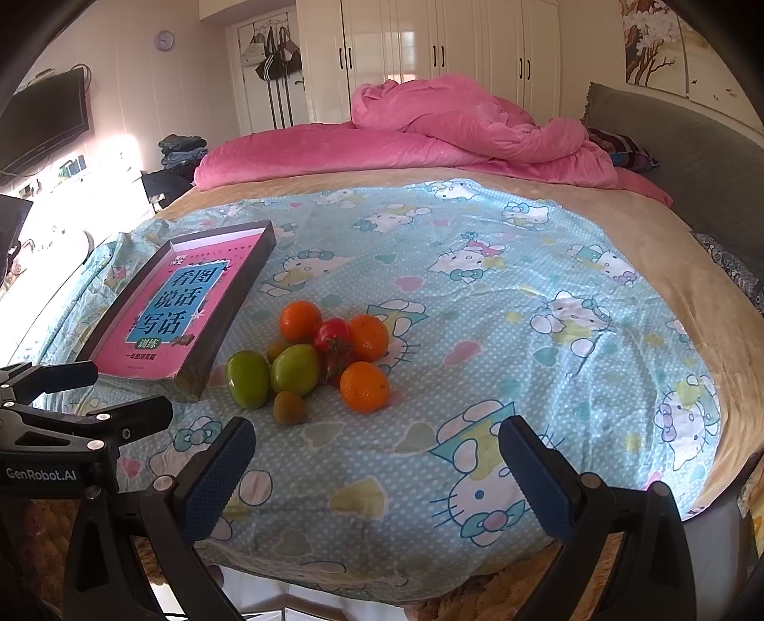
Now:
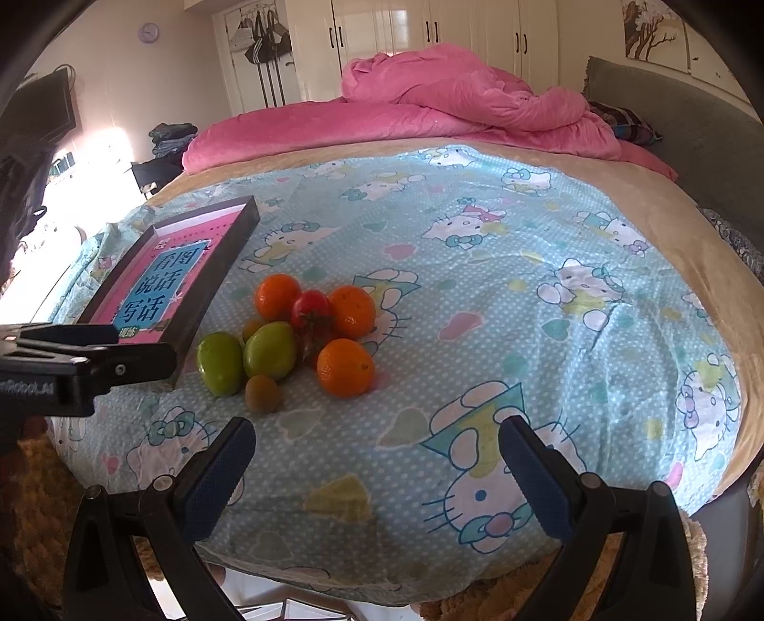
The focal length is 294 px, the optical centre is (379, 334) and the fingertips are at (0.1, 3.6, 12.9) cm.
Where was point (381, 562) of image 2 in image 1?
[393, 555]
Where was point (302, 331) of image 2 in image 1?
[325, 353]
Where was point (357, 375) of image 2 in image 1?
[375, 393]
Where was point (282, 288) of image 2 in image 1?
[306, 314]
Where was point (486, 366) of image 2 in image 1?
[484, 387]
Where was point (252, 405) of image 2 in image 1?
[279, 417]
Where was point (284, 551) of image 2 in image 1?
[305, 547]
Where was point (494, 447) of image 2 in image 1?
[492, 454]
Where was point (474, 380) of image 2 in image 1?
[474, 399]
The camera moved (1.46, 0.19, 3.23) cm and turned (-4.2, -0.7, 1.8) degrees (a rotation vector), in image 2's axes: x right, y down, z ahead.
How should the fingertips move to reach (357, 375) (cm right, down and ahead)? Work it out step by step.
In image 1: (375, 393)
Lens distortion: small
Corrected for the turn = (375, 393) rotated by (4.2, 0.7, -1.8) degrees = (380, 371)
Shift in x = 380 − 357 = 23 px
Pixels from centre = 380 − 379 = 1 px
Depth = (focal length × move right − pixels from centre × move ahead) ÷ shift = (294 × 1.46 − 1 × 3.23) ÷ 23 = (429.24 − 3.23) ÷ 23 = 426.01 ÷ 23 = 18.5 cm
Right of the camera = (x − centre x) × depth ÷ focal length = (357 − 379) × 18.5 ÷ 294 = -1.4 cm
Down from the camera = (y − centre y) × depth ÷ focal length = (375 − 334) × 18.5 ÷ 294 = 2.6 cm
Offset = (right, down, depth) − fingertips = (-1.4, 2.6, 18.5) − (0.1, 3.6, 12.9) = (-1.5, -1.0, 5.6) cm
Would the fingertips close on that exact spot? no
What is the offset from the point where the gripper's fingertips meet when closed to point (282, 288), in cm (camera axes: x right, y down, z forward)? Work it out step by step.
In image 1: (306, 314)
Lens distortion: too large to triangulate
Depth ≈ 23.3 cm
Right of the camera ≈ -8.0 cm
Down from the camera ≈ -3.8 cm
Offset = (right, down, depth) − fingertips = (-8.0, -3.8, 23.3) − (0.1, 3.6, 12.9) = (-8.1, -7.4, 10.4) cm
Would the fingertips close on that exact spot? no
